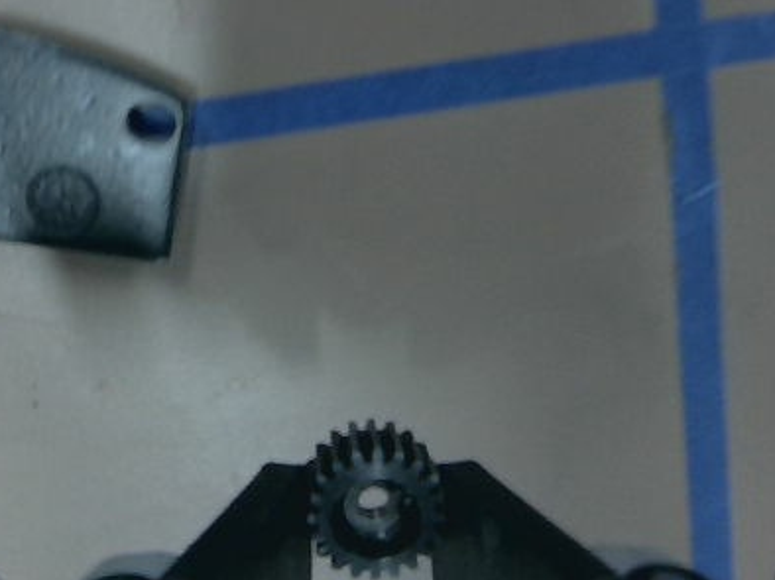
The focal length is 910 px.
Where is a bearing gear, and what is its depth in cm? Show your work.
Position in the image: (376, 506)
Edge pixels: (371, 574), (383, 425)
Size in pixels = √((383 − 371)² + (574 − 425)²) = 149 px
Physical size ≈ 2.3 cm
Depth = focal length × physical size / size in pixels = 910 × 2.3 / 149 = 14.0 cm
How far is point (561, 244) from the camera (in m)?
0.195
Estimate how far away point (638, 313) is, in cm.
20.0
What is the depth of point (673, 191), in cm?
19.3
